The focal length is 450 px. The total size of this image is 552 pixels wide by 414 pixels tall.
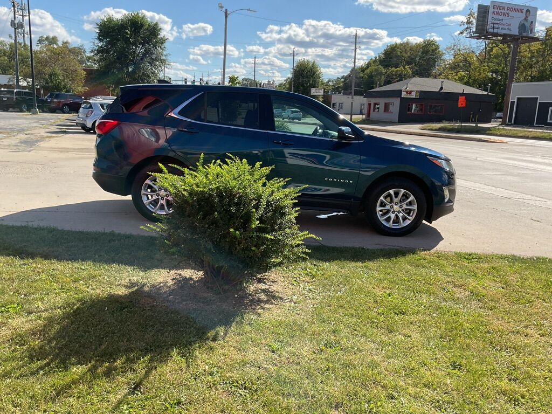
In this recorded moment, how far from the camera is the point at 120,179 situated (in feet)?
20.0

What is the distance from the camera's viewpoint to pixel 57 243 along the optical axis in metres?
4.93

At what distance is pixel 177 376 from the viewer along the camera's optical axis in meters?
2.73

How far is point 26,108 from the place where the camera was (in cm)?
3931

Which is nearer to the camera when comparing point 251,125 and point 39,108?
point 251,125

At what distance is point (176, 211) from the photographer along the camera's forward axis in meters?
3.64

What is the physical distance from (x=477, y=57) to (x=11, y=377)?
290ft

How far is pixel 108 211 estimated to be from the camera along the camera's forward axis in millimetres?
6777

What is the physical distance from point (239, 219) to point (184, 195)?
19.3 inches

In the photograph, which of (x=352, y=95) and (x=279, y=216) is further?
(x=352, y=95)

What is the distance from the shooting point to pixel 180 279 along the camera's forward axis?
163 inches

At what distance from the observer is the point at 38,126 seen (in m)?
24.2

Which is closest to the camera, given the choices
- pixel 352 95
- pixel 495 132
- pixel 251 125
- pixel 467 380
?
pixel 467 380

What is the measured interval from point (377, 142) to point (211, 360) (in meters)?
4.08

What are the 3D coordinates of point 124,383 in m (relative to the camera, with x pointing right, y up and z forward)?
(-0.89, -1.04, 2.64)

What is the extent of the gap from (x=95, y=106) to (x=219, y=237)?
2065 cm

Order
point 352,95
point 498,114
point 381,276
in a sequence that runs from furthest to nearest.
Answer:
point 498,114
point 352,95
point 381,276

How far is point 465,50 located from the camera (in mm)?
79688

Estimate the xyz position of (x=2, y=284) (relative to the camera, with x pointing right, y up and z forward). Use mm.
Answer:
(-2300, -655, 3770)

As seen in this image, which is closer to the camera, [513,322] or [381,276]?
[513,322]

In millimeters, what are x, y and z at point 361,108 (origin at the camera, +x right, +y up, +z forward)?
(14933, 17194, 78375)

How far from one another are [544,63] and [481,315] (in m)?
70.0

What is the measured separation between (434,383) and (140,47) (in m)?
44.0
